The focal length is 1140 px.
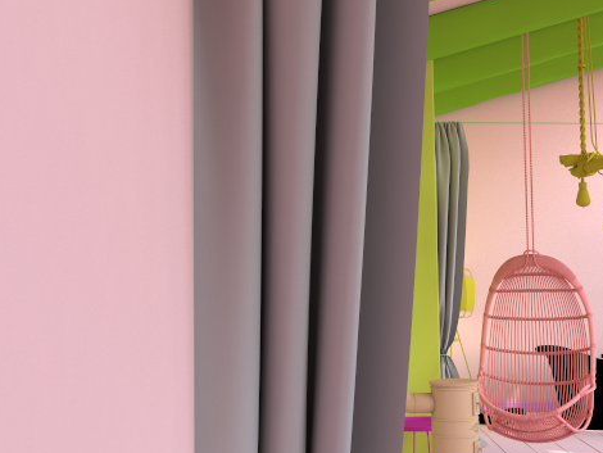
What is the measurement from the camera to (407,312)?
174 cm

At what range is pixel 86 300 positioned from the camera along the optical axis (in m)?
0.86

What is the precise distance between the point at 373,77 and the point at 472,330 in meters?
10.1

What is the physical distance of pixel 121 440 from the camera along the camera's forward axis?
1.01 m

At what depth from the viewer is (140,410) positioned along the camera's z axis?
3.69 feet

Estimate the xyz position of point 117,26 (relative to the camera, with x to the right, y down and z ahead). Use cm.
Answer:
(-17, -18, 103)

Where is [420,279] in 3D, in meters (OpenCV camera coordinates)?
(0.88, 0.39, 8.47)

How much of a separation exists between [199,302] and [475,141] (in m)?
10.3

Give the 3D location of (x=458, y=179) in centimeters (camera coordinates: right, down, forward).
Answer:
(136, -41, 981)

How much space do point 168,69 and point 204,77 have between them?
1.08ft

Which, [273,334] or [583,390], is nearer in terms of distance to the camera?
[273,334]

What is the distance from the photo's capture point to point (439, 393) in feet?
22.8

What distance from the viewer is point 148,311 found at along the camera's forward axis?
3.91 ft

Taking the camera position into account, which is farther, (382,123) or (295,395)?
(382,123)

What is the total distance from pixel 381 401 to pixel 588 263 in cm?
1035

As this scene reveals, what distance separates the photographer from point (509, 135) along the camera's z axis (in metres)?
11.8

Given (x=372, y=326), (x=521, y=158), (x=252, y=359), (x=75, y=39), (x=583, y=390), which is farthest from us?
(x=521, y=158)

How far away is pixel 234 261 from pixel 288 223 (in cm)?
10

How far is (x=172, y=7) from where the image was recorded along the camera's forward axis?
1471 mm

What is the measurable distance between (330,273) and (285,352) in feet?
0.44

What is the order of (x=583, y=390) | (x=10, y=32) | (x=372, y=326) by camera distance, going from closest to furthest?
(x=10, y=32) < (x=372, y=326) < (x=583, y=390)

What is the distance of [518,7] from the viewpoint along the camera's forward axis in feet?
24.8
